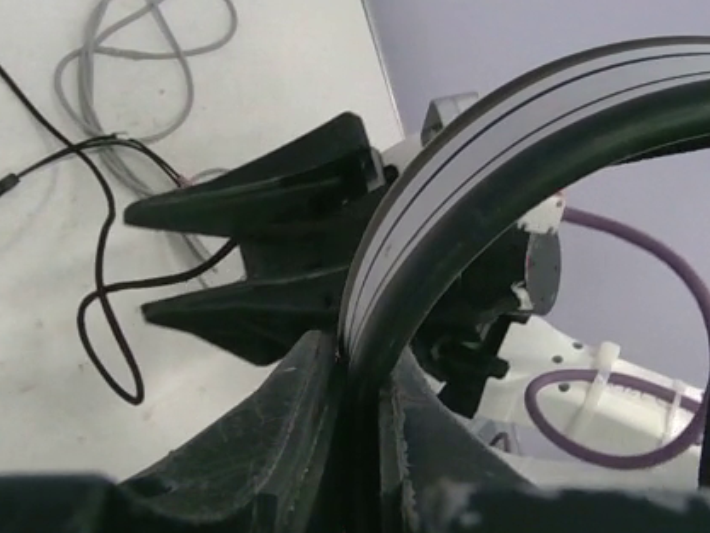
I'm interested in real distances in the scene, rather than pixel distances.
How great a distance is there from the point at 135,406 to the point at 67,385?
58 mm

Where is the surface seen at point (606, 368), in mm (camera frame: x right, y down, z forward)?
(160, 65, 459)

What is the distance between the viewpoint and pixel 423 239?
0.351 ft

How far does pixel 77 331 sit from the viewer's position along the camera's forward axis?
0.544 metres

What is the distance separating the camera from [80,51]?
0.573m

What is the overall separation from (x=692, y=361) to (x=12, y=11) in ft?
2.395

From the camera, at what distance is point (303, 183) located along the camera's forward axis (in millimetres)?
367

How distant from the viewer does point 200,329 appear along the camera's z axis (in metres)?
0.351

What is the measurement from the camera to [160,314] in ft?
1.103

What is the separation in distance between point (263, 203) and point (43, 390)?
255mm

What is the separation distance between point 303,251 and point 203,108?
318mm

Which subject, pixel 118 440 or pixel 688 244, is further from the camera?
pixel 688 244

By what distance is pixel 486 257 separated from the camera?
396 millimetres

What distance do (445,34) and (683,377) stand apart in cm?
47.7

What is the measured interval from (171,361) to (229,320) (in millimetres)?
271

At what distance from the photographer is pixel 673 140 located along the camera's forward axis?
0.101 m

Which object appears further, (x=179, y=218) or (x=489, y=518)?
(x=179, y=218)

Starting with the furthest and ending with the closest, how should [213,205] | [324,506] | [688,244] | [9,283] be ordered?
[688,244]
[9,283]
[213,205]
[324,506]

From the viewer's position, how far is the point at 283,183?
0.365m

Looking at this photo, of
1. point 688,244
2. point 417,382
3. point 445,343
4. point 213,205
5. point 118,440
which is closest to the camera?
point 417,382

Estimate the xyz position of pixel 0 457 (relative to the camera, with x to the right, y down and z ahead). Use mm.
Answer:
(-233, 126, 494)

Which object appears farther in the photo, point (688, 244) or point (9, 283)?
point (688, 244)

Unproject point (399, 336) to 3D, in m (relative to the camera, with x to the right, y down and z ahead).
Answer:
(0.007, 0.010, 0.111)
